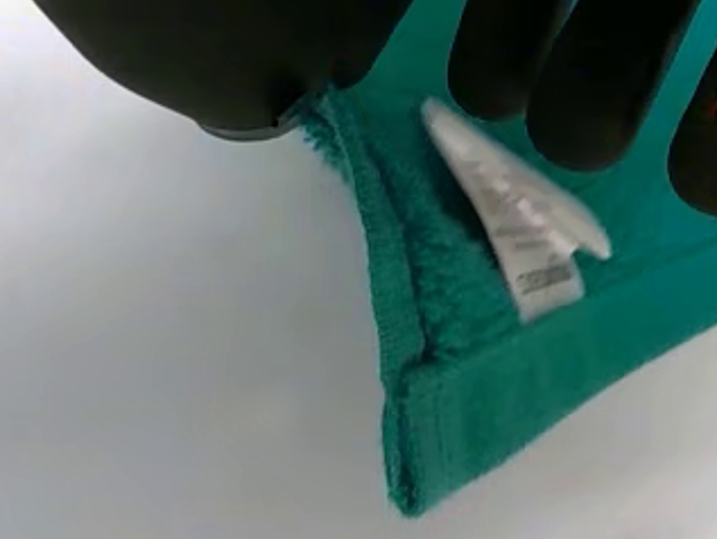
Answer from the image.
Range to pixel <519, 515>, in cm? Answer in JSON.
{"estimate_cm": 22.6}
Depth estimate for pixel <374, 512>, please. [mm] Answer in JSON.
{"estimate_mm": 217}
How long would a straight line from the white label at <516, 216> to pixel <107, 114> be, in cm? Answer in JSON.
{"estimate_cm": 10.2}
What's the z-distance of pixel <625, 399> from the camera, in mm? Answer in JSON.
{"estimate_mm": 240}
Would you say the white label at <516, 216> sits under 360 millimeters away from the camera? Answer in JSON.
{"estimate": true}
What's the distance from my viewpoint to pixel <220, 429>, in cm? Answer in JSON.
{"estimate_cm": 21.3}
